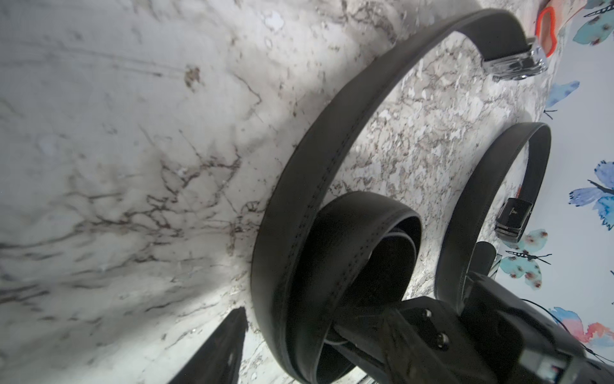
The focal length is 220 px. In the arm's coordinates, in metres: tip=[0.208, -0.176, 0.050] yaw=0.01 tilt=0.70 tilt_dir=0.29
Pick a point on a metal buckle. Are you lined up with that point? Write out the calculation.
Metal buckle: at (521, 66)
Going straight down, the gripper lands at: (299, 306)
Offset right in the image: about 0.276 m
Offset up in the image: about 0.131 m
Image right, in the arm's axes = (cos(yaw), sin(yaw)) = (cos(0.01), sin(0.01)) = (1.000, 0.010)
Image up, in the arm's axes = (-sin(yaw), cos(yaw)) = (-0.010, 1.000)
Move = offset right * image right + offset up * image up = 0.276 * (1.000, 0.010) + 0.131 * (-0.010, 1.000) = (0.275, 0.134) m
New position = tip + move = (0.208, -0.176) + (0.275, 0.134) = (0.483, -0.042) m
Distance to move = sqrt(0.275^2 + 0.134^2) = 0.306 m
Lined up (within 0.02 m)? 0.306 >= 0.02, so no
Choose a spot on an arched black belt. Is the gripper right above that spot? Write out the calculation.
Arched black belt: at (491, 27)
Going straight down, the gripper lands at: (299, 306)
Offset right in the image: about 0.199 m
Offset up in the image: about 0.149 m
Image right, in the arm's axes = (cos(yaw), sin(yaw)) = (cos(0.01), sin(0.01)) = (1.000, 0.010)
Image up, in the arm's axes = (-sin(yaw), cos(yaw)) = (-0.010, 1.000)
Move = offset right * image right + offset up * image up = 0.199 * (1.000, 0.010) + 0.149 * (-0.010, 1.000) = (0.198, 0.151) m
New position = tip + move = (0.208, -0.176) + (0.198, 0.151) = (0.406, -0.025) m
Distance to move = sqrt(0.198^2 + 0.151^2) = 0.249 m
Lined up (within 0.02 m)? 0.249 >= 0.02, so no
